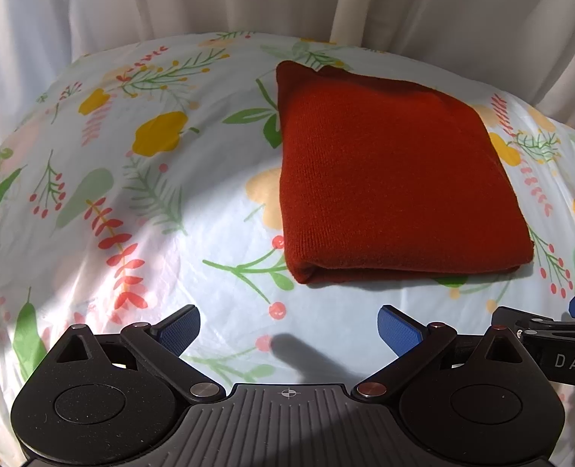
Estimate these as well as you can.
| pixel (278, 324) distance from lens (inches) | 7.5 |
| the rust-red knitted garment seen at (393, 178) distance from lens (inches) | 7.5 |
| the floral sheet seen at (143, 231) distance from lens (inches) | 8.8 |
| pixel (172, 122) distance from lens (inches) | 11.4 |
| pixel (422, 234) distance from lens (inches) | 6.9 |
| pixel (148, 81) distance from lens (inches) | 13.2 |
